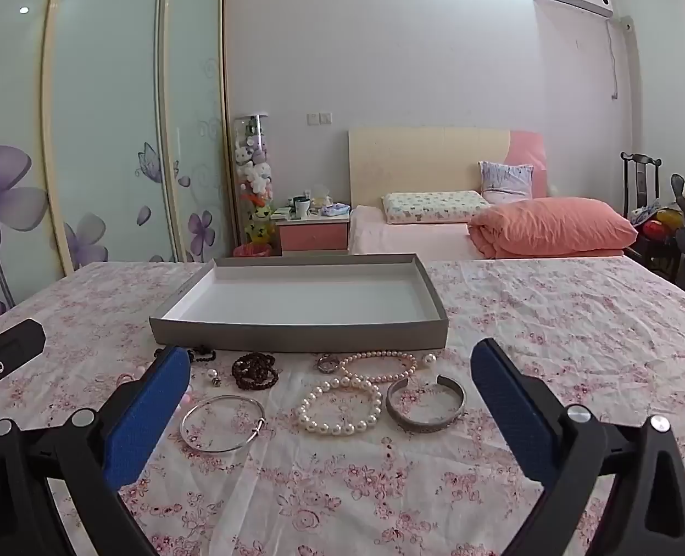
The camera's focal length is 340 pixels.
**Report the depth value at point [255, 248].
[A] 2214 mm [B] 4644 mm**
[A]

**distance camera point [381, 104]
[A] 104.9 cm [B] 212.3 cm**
[B]

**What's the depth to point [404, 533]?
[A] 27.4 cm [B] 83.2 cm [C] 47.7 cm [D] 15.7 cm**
[D]

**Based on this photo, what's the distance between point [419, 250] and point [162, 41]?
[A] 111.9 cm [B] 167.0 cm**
[B]

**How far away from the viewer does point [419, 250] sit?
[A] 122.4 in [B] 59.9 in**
[B]

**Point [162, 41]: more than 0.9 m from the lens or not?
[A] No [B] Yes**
[B]

